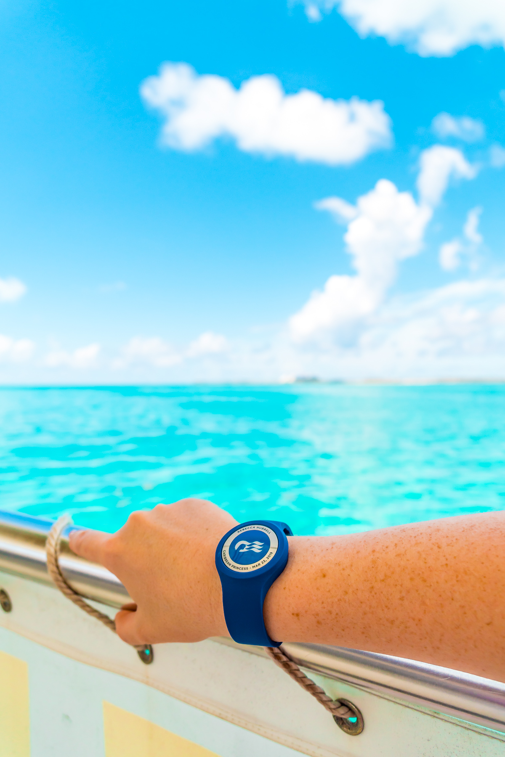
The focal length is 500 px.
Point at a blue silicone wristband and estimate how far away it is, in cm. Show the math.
Location: (251, 585)
Edge pixels: (240, 643), (263, 520)
Size in the image = sqrt((263 - 240)^2 + (643 - 520)^2) = 125 px
True size: about 6.3 cm
Distance = focal length * true size / size in the image = 500 * 6.3 / 125 = 25.2 cm
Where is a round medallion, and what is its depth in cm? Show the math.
Location: (249, 548)
Edge pixels: (222, 561), (275, 535)
Size in the image = sqrt((275 - 222)^2 + (561 - 535)^2) = 59 px
True size: about 3.2 cm
Distance = focal length * true size / size in the image = 500 * 3.2 / 59 = 27.1 cm
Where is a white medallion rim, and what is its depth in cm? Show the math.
Location: (259, 562)
Edge pixels: (224, 562), (276, 534)
Size in the image = sqrt((276 - 224)^2 + (562 - 534)^2) = 59 px
True size: about 3.1 cm
Distance = focal length * true size / size in the image = 500 * 3.1 / 59 = 26.3 cm
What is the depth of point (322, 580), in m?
0.24
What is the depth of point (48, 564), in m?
0.39
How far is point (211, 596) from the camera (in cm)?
26.9
